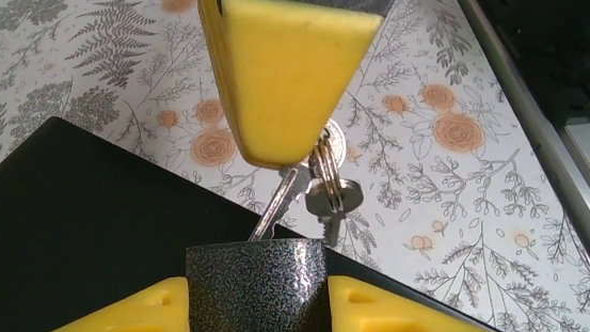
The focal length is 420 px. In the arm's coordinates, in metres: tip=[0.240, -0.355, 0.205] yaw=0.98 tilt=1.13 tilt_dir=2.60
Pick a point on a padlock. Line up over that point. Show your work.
Padlock: at (254, 300)
Going straight down, the gripper lands at: (260, 298)
Offset right in the image ≈ -0.001 m
Offset up in the image ≈ -0.003 m
Image right, in the arm's axes = (cos(yaw), sin(yaw)) = (cos(0.98), sin(0.98)) = (0.557, 0.830)
Image up, in the arm's axes = (-sin(yaw), cos(yaw)) = (-0.830, 0.557)
Move = offset right * image right + offset up * image up = -0.001 * (0.557, 0.830) + (-0.003) * (-0.830, 0.557) = (0.002, -0.003) m
Target = tip + move = (0.240, -0.355) + (0.002, -0.003) = (0.242, -0.358) m
Length of the move = sqrt(0.002^2 + (-0.003)^2) = 0.004 m
Lined up before the move (within 0.02 m)? 0.004 < 0.02, so yes
